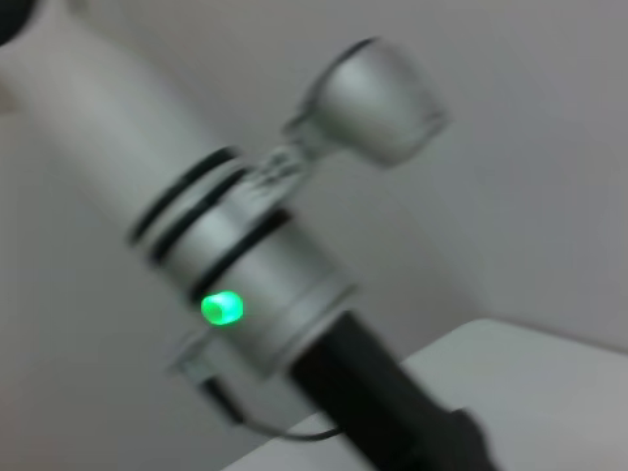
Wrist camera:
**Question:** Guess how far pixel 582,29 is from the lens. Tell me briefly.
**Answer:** Close to 23.0 in.

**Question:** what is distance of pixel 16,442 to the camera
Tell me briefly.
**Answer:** That's 41.2 in.

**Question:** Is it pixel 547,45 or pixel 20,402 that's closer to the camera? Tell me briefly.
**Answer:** Pixel 547,45 is nearer.

